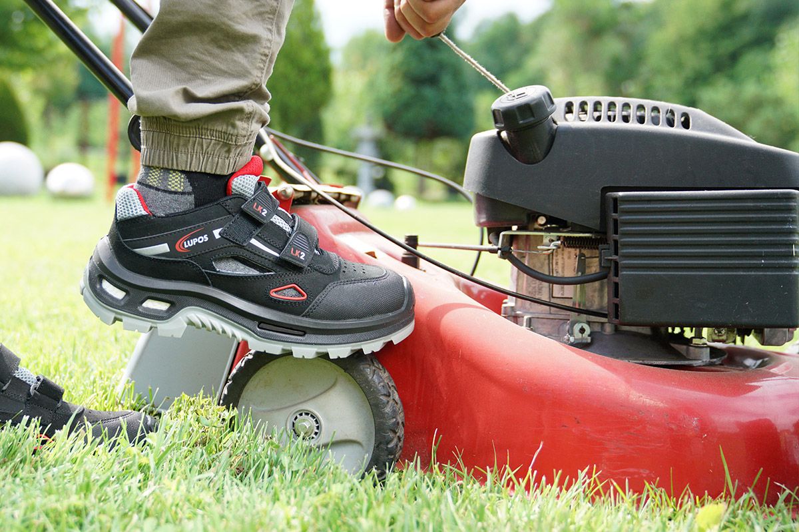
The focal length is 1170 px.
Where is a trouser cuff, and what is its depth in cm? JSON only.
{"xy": [192, 147], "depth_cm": 104.2}
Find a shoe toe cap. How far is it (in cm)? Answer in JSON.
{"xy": [363, 296], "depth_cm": 109.5}
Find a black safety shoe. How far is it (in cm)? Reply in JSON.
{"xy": [241, 277], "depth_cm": 107.1}
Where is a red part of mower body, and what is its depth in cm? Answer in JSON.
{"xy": [574, 393], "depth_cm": 106.5}
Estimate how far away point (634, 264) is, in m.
1.081
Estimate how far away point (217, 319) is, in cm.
107.1
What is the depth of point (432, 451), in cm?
111.6
